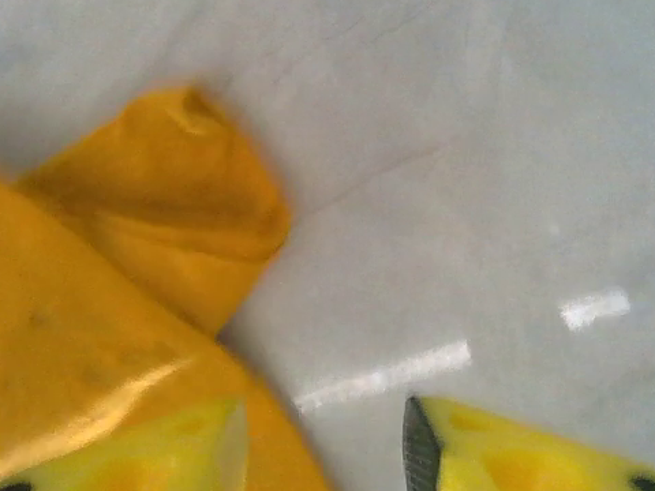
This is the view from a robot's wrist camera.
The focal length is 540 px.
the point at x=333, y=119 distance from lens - 12.1 centimetres
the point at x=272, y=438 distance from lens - 15.8 centimetres
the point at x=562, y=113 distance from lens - 11.5 centimetres
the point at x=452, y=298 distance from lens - 13.8 centimetres
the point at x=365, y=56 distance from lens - 11.5 centimetres
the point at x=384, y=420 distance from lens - 15.7 centimetres
